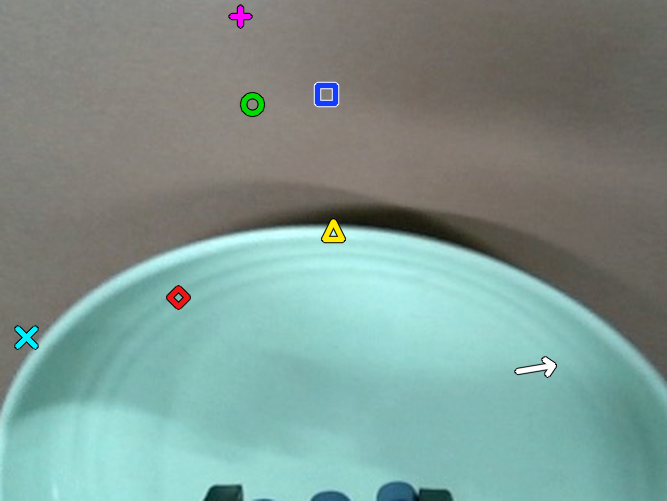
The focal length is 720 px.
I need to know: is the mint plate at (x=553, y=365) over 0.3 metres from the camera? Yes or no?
no
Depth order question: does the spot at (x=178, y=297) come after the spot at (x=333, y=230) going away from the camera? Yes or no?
yes
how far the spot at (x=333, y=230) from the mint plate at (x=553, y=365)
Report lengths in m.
The straight-line distance between the spot at (x=333, y=230) and the mint plate at (x=553, y=365) is 0.074 metres.
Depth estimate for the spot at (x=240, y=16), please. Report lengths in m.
The spot at (x=240, y=16) lies at roughly 0.170 metres from the camera.
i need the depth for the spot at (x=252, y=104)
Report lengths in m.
From the lens, the spot at (x=252, y=104) is about 0.178 metres away.
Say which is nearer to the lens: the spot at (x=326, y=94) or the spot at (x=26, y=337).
Between the spot at (x=326, y=94) and the spot at (x=26, y=337), the lens is nearest to the spot at (x=326, y=94).
